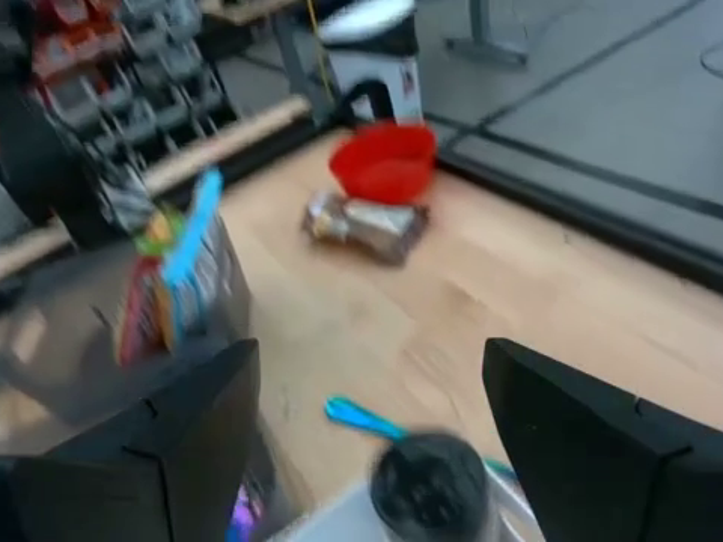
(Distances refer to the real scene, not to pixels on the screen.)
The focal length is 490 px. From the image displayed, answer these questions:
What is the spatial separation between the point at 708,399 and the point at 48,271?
522 millimetres

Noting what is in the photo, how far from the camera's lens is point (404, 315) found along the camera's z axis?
16.07 inches

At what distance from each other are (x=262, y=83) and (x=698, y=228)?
3.034 m

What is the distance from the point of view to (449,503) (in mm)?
177

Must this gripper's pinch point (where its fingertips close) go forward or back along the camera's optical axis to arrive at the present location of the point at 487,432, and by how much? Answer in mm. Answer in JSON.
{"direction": "forward", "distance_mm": 206}

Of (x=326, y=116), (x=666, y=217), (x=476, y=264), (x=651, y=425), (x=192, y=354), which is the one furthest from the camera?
(x=666, y=217)

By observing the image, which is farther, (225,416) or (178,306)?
(178,306)

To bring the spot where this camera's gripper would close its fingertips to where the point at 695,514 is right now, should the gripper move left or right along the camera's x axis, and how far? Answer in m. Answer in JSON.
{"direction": "right", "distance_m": 0.035}

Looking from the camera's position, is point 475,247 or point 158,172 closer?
point 475,247

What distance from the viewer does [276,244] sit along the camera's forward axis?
0.529m

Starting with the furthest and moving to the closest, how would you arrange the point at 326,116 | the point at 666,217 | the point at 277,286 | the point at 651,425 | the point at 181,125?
the point at 181,125, the point at 666,217, the point at 326,116, the point at 277,286, the point at 651,425

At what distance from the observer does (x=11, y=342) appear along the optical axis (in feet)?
1.268

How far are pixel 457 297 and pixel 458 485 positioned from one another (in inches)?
9.35

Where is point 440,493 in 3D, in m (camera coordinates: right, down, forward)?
(0.029, 0.082, 0.181)

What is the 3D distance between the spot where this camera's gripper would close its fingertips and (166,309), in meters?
0.281

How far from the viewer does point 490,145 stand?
223.1 cm

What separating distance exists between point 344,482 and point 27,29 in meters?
0.344

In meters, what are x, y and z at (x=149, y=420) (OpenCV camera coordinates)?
(-0.029, 0.021, 0.064)

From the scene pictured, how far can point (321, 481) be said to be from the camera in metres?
0.315

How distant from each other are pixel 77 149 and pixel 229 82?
3.748m

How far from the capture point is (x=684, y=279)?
36.9cm

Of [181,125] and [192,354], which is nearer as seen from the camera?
[192,354]

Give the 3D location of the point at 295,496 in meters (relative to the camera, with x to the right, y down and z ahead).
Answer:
(-0.043, 0.146, 0.311)

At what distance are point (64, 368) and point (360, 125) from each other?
470 mm

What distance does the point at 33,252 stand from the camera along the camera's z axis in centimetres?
62.3

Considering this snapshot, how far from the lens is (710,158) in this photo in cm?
180.3

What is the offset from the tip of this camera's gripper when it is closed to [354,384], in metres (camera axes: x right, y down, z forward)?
(-0.008, 0.066, 0.257)
